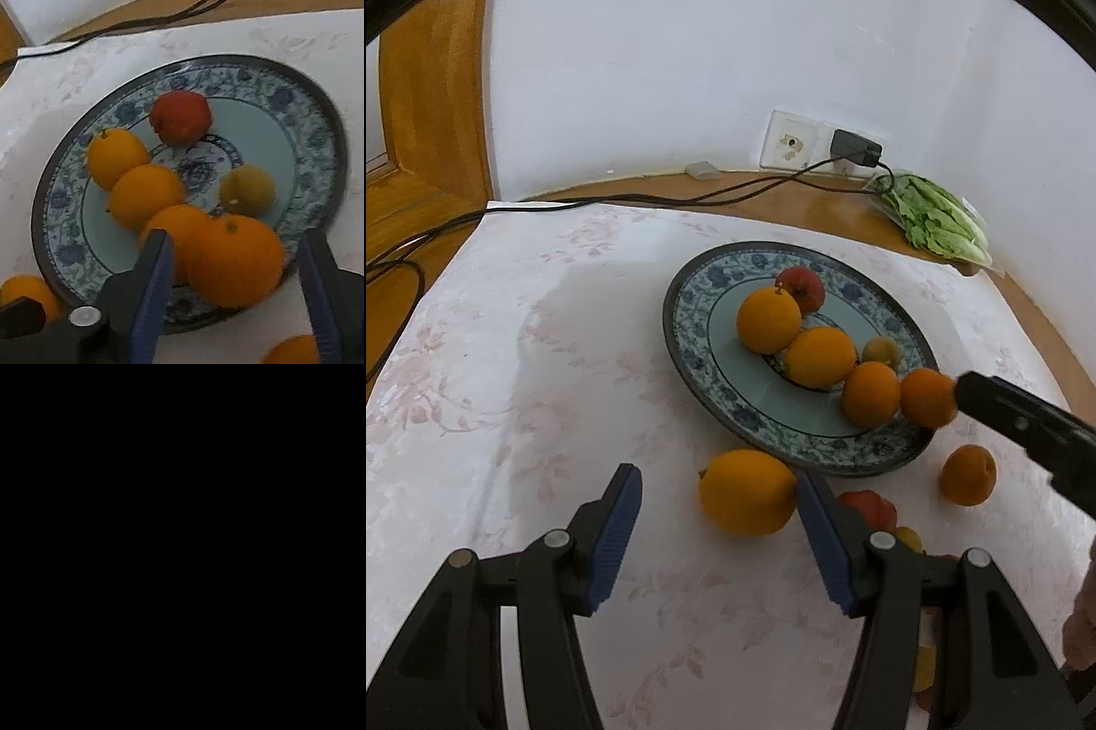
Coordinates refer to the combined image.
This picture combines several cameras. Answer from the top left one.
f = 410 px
Could you tell me the width of the red apple @ <181, 118>? Tell me briefly.
Just about 3.5 cm.
Give me the range from the camera to the blue-patterned plate @ <307, 115>. Tell me briefly.
Estimated at 21.2 cm.
For the orange @ <235, 260> and the small yellow fruit @ <248, 190>, which is farther from the camera? Answer in a sentence.
The small yellow fruit is more distant.
